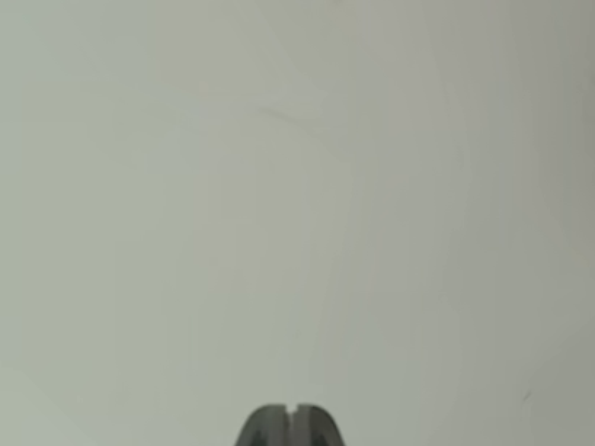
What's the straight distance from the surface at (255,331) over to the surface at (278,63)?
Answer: My estimate is 236mm.
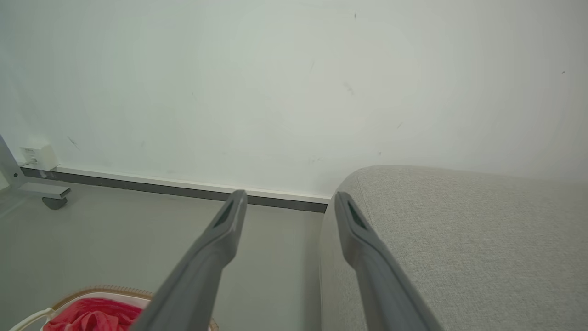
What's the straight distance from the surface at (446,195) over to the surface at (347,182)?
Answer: My estimate is 173mm.
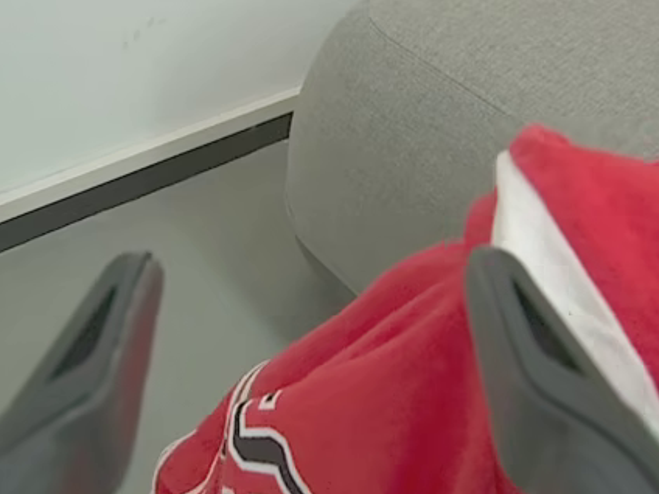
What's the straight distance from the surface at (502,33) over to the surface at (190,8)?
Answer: My estimate is 360mm.
